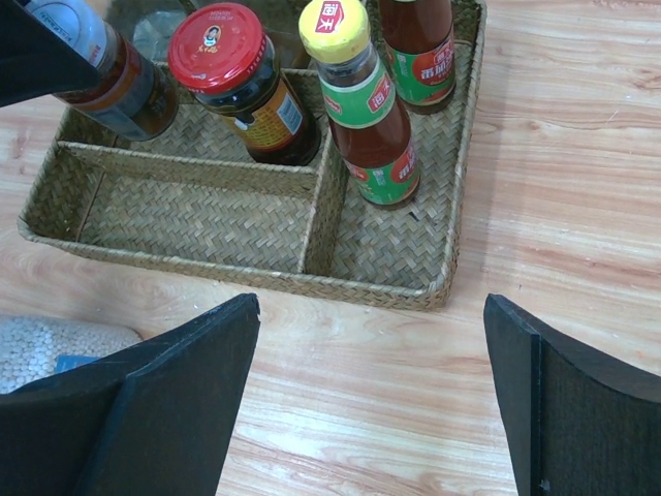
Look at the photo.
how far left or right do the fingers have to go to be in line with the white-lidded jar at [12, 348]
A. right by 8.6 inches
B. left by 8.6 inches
B
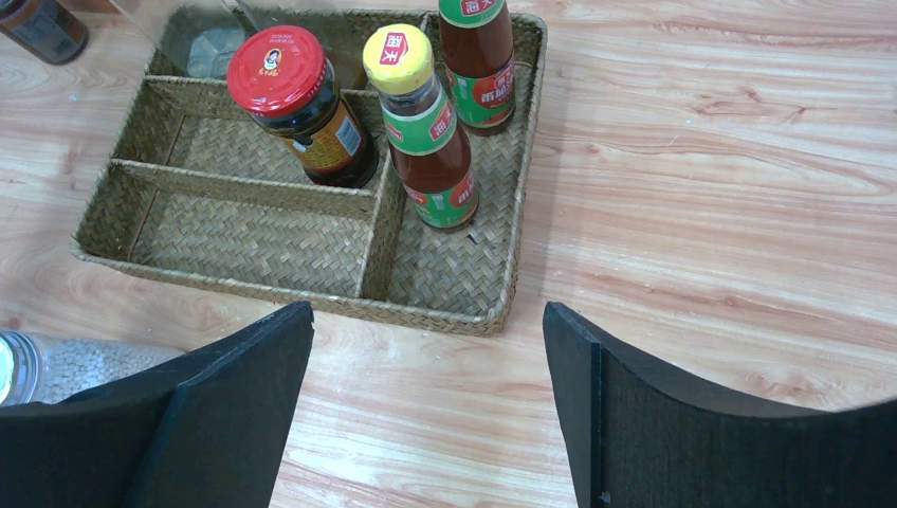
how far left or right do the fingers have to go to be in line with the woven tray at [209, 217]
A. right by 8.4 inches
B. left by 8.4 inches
B
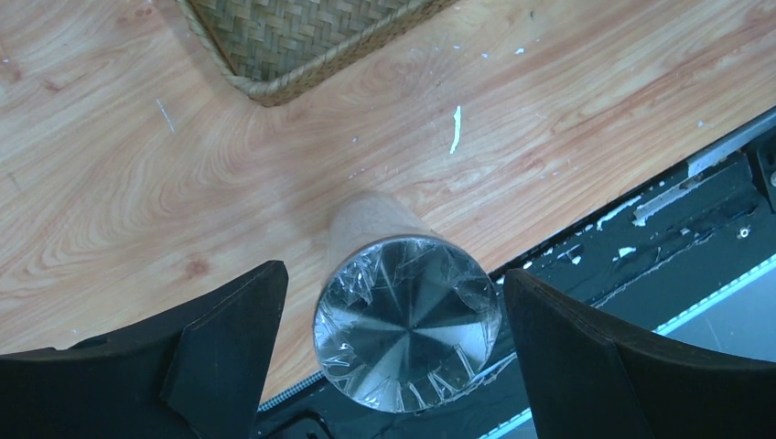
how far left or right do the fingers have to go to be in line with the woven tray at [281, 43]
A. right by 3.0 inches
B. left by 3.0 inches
B
